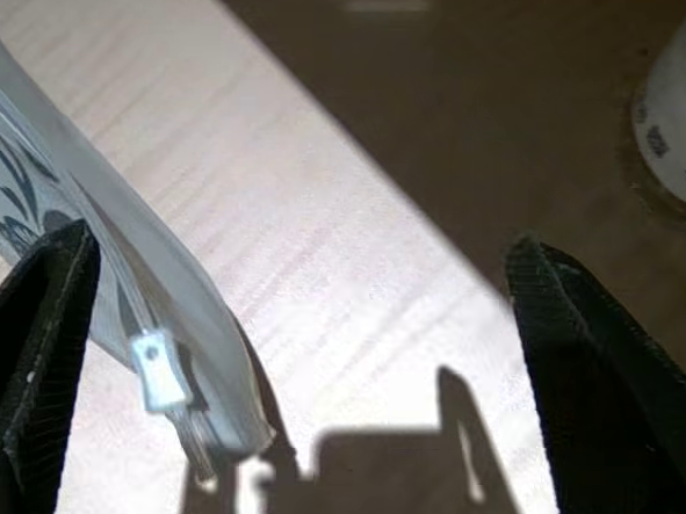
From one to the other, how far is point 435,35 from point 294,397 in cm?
15.0

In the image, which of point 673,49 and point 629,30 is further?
point 629,30

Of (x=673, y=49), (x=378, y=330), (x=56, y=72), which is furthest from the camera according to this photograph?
(x=56, y=72)

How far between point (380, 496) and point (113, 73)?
190 mm

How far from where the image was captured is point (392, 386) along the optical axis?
258 millimetres

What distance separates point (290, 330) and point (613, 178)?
0.13 metres

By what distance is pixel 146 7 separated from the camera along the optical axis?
0.30 meters

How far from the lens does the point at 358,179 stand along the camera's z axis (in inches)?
11.03

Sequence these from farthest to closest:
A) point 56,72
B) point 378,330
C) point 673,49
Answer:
point 56,72 → point 378,330 → point 673,49

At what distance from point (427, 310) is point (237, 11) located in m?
0.14

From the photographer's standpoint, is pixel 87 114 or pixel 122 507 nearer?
pixel 122 507

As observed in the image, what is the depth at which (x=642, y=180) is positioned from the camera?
0.27 metres

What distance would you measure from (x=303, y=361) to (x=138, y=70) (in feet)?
0.44

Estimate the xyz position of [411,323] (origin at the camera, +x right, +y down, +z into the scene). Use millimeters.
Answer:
(23, 23, 265)

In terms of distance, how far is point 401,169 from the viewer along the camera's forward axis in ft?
0.92

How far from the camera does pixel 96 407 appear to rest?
9.98 inches

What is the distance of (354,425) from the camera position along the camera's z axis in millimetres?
255

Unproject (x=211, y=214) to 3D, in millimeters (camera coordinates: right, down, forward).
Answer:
(-50, -16, 275)

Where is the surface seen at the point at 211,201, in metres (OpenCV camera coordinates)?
(-0.050, -0.021, 0.277)

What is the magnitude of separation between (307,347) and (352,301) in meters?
0.02

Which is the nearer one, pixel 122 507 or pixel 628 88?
pixel 122 507

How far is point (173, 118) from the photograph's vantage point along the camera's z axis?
0.940 feet

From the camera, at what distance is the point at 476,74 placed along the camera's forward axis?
29.3cm
